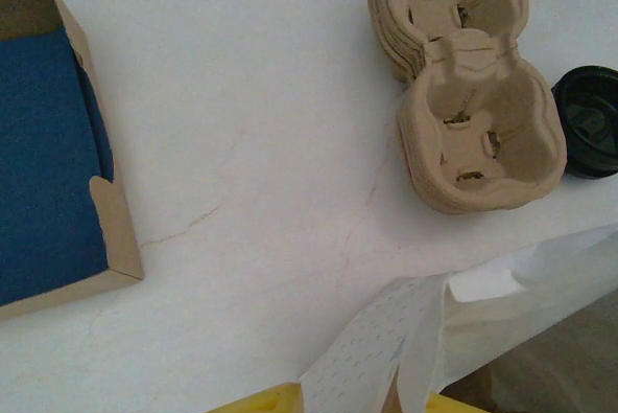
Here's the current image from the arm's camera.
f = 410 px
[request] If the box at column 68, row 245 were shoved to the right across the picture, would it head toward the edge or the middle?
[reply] the middle
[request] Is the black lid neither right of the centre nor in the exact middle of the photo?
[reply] no
